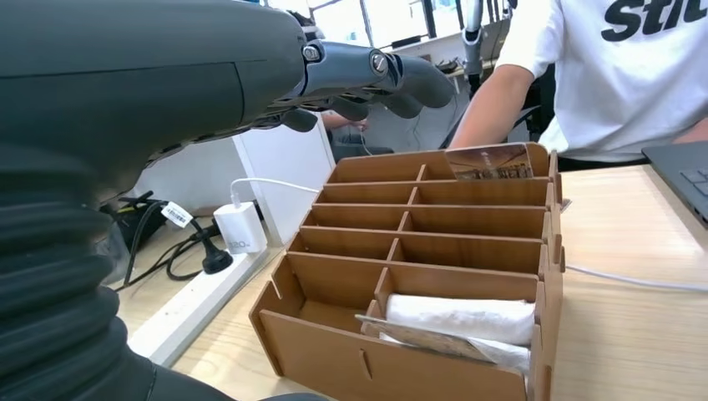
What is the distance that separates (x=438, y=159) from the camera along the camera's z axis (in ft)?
0.996

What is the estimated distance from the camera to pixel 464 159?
0.266m

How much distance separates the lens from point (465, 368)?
19.4cm
